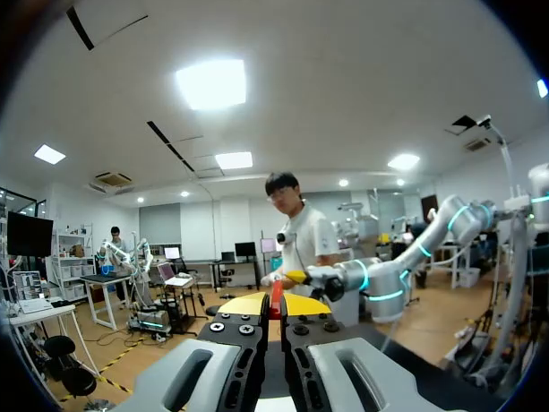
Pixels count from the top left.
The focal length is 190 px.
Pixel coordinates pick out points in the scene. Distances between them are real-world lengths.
need distance point (121, 188) to point (141, 84)
About 331 cm.
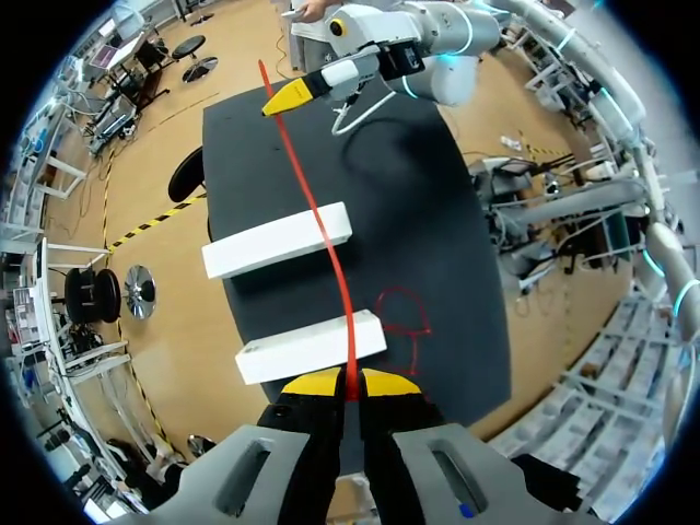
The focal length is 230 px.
need distance the table at (439, 196) to point (392, 235)
About 17 cm.
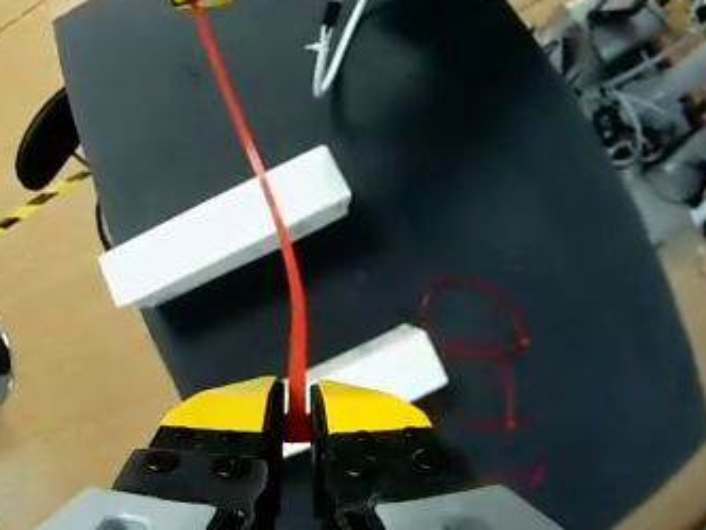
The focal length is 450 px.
need distance point (130, 411) to point (656, 156)
About 183 cm.
